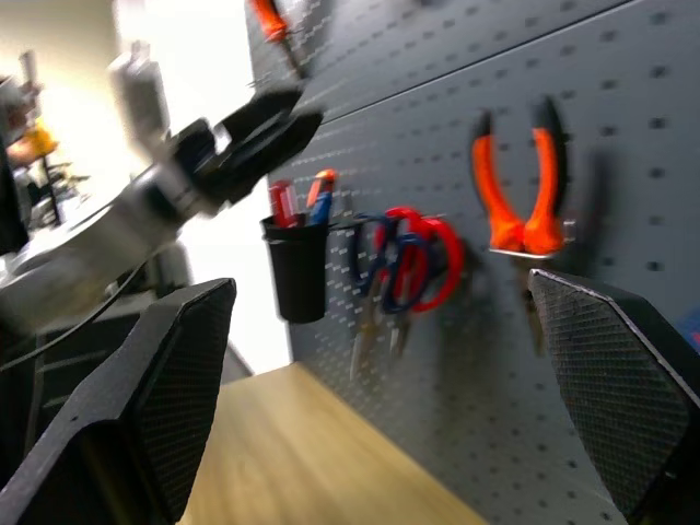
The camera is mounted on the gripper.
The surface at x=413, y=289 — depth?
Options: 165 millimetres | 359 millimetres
359 millimetres

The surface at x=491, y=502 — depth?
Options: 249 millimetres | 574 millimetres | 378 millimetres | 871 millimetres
378 millimetres

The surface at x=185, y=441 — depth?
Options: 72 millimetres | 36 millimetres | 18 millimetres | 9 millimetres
72 millimetres

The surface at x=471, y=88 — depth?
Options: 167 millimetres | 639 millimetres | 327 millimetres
327 millimetres

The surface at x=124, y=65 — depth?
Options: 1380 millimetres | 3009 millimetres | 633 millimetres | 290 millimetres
290 millimetres

